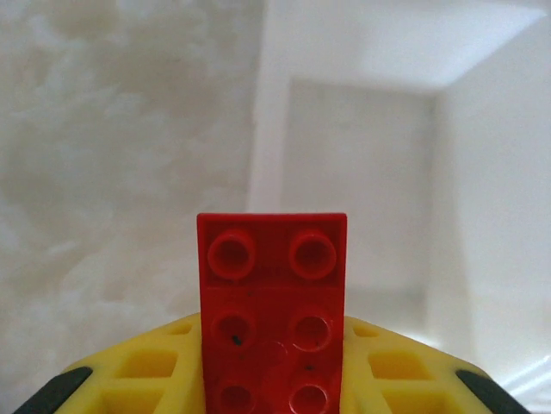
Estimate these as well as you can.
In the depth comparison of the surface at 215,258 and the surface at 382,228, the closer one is the surface at 215,258.
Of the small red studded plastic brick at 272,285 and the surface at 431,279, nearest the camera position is the small red studded plastic brick at 272,285.
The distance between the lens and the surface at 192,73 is 197 millimetres.
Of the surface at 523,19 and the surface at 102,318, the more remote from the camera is the surface at 102,318.
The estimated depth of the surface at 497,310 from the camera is 145 millimetres.
